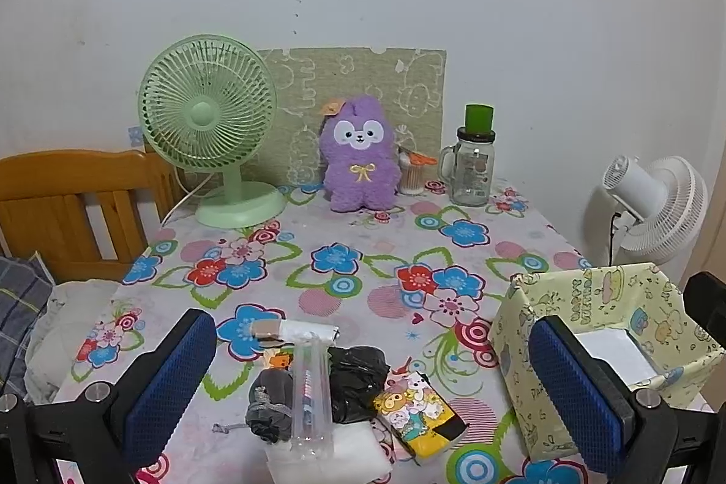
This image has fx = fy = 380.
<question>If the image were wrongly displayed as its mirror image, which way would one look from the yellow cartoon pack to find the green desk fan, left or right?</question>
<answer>Right.</answer>
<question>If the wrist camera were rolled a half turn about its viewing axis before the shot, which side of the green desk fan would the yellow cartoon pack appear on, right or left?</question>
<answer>Left.</answer>
